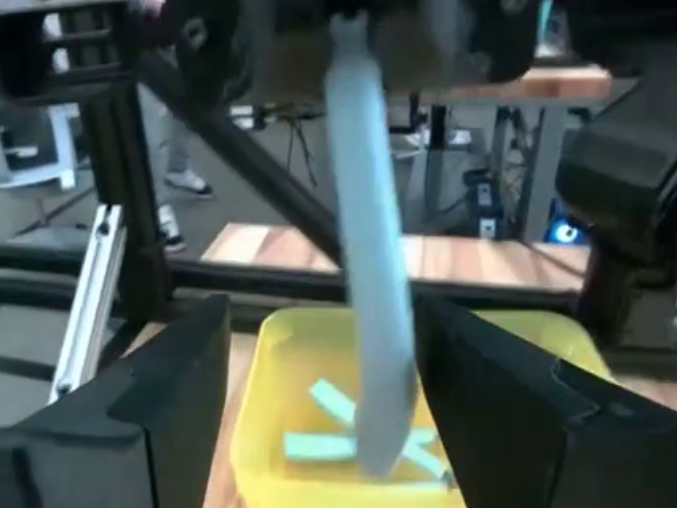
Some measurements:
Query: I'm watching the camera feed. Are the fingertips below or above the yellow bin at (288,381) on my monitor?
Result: above
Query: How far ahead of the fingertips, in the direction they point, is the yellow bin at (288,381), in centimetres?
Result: 17.8 cm
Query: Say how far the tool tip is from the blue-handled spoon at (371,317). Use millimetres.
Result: 18 mm
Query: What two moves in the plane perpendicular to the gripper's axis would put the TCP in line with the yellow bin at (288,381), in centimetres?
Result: left 0.8 cm / down 14.8 cm
